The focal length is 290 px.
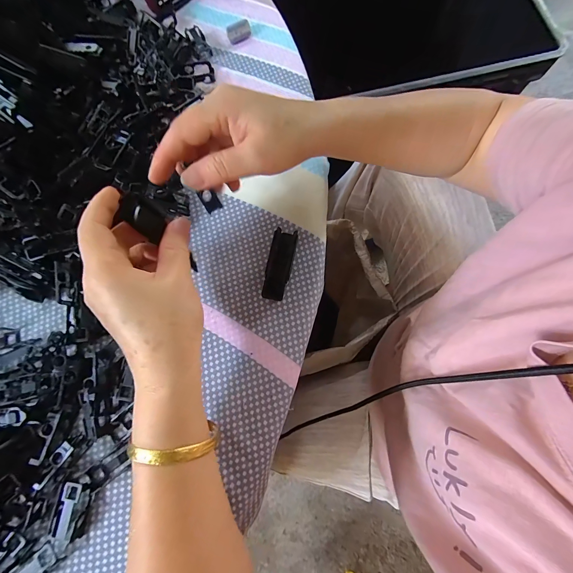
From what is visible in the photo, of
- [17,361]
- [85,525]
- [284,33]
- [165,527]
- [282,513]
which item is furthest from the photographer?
[282,513]

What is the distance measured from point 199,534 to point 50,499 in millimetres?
143

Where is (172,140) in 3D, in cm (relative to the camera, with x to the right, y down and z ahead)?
(-7.7, -9.9, 19.3)

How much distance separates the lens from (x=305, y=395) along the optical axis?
502mm

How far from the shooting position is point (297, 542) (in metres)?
0.898

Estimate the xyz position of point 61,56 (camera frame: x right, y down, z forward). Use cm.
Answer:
(-21.2, -21.6, 26.8)

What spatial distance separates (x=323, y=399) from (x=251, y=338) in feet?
0.947

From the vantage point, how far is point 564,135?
211 millimetres

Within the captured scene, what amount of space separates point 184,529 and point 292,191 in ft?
0.888

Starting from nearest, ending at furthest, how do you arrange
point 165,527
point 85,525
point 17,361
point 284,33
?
point 165,527, point 85,525, point 17,361, point 284,33

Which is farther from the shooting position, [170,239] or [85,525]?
[85,525]

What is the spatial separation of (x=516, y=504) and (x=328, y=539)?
100.2 cm

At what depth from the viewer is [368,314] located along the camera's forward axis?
55.9 centimetres

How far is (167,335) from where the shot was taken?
16.3 cm

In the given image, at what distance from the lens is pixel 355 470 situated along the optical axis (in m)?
0.432

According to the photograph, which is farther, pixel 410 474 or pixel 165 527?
pixel 410 474

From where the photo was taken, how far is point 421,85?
52.6 cm

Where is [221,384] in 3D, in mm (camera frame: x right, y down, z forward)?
(-54, 83, 241)

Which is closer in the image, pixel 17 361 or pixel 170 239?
pixel 170 239

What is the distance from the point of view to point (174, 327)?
165 millimetres

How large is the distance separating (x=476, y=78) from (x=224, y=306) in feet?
2.081

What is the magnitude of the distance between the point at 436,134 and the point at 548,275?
0.149m

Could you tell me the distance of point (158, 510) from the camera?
159 millimetres
